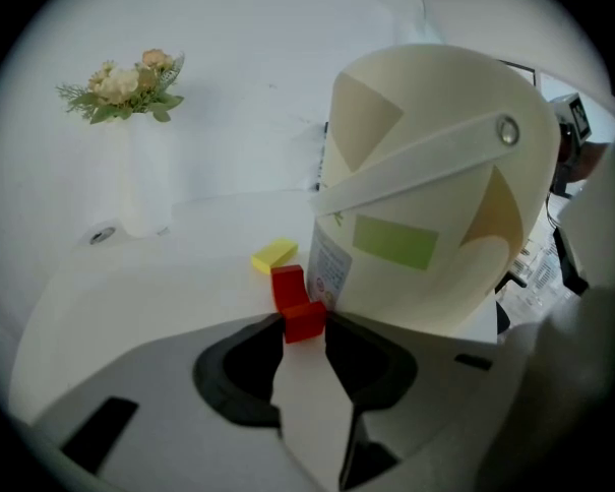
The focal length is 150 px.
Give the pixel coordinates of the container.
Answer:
(434, 184)

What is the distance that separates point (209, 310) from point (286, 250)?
0.113 m

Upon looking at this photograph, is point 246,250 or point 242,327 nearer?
point 242,327

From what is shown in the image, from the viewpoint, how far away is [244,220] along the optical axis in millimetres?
294

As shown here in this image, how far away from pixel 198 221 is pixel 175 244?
0.268 feet

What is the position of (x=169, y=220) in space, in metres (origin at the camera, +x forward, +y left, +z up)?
(0.229, 0.263, 0.047)

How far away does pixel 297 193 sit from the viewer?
0.484 metres

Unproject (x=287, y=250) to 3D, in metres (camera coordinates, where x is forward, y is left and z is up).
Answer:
(0.198, 0.026, -0.006)

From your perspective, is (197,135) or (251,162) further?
(251,162)

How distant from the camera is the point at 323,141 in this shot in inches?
19.05

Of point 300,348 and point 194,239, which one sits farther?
point 194,239

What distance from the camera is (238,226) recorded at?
271mm

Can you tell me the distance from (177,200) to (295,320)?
0.429 meters

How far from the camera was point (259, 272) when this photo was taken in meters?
0.185

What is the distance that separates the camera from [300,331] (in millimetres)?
103

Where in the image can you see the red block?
[299,307]

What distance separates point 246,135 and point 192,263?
36.0 cm

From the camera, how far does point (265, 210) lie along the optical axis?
34.2 cm

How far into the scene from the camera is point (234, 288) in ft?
0.527
